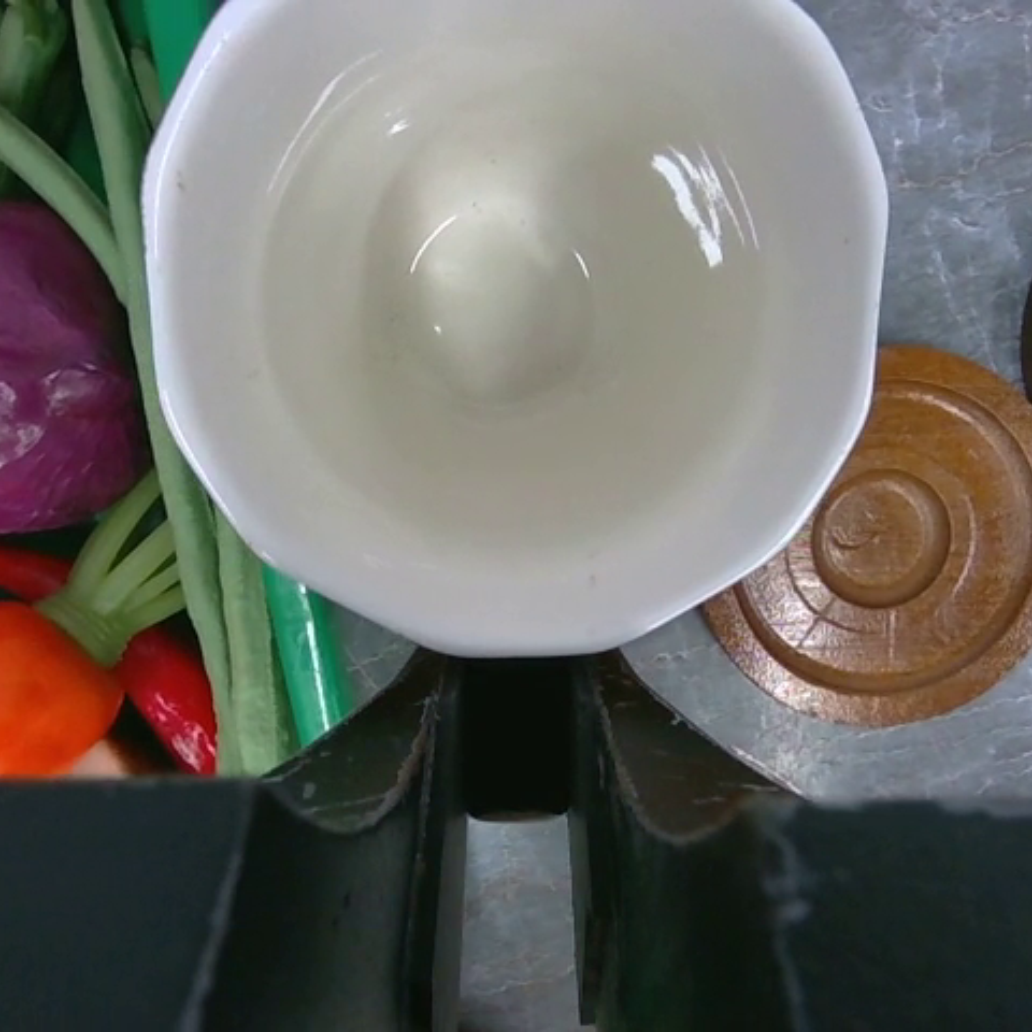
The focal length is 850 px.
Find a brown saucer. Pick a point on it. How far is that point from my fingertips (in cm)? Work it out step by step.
Where the fingertips would meet: at (521, 630), depth ≈ 14.9 cm
Brown saucer: at (923, 575), depth ≈ 24.4 cm
Ahead = object depth − fingertip depth = 24.4 − 14.9 = 9.5 cm
Right of the fingertips ≈ 11.6 cm
Down from the fingertips ≈ -0.3 cm
Distance = √(ahead² + right² + down²) = √(9.5² + 11.6² + (-0.3)²) = 15.0 cm
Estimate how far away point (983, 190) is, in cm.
23.6
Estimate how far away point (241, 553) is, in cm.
18.7
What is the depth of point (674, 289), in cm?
10.7
